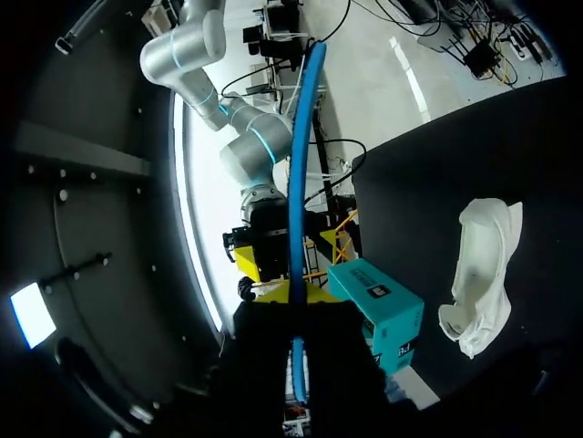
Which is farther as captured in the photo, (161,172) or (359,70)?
(161,172)

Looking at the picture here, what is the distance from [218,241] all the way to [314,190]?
1859mm

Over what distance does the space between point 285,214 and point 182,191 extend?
297.7 centimetres

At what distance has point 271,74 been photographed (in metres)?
2.589

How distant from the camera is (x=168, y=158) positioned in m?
2.560

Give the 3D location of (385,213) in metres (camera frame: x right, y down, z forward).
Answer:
(0.274, -0.006, 0.539)

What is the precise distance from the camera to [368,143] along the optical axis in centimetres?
185.2

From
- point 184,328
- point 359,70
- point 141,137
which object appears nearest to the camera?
point 359,70

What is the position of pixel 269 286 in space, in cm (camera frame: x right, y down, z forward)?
(-44.3, 121.0, 306.2)

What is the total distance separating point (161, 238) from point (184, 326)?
1691 millimetres

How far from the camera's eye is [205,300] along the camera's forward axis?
271.2 cm

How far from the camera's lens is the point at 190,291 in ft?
9.021

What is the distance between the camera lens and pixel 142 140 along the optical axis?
245.2 cm

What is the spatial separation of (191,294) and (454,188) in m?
3.537

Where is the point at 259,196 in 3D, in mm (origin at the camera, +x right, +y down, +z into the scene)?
(-64, -33, 336)

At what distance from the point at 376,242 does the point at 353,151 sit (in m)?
1.873

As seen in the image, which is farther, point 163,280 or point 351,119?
point 163,280

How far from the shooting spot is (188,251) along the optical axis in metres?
2.620

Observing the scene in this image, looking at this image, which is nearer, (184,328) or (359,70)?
(359,70)

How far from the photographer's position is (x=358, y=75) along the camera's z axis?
5.154ft

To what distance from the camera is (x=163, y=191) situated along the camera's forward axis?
8.529 feet

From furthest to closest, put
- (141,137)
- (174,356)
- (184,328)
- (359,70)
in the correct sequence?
(184,328)
(141,137)
(174,356)
(359,70)

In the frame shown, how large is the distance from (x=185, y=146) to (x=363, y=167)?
329.3cm
